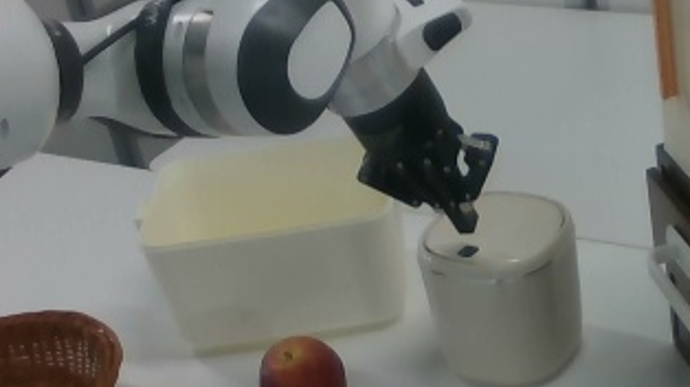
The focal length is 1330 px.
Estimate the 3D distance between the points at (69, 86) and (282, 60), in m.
0.139
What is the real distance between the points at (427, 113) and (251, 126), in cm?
18.0
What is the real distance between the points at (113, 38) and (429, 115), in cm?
24.2
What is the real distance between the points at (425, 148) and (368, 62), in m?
0.117
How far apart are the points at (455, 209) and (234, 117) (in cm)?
28.1
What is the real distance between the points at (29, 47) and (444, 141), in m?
0.407
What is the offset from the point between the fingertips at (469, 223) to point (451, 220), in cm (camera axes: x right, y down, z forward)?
-1.4, -0.1, -1.7
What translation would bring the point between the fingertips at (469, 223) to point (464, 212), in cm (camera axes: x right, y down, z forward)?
-0.2, -0.8, -2.4
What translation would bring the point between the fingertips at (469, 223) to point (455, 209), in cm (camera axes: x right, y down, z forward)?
-0.9, -0.9, -3.1
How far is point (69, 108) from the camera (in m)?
0.865
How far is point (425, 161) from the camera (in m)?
1.062
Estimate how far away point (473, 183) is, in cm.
108.5
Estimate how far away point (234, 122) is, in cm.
88.0
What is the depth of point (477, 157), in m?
1.057
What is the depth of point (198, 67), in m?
0.865
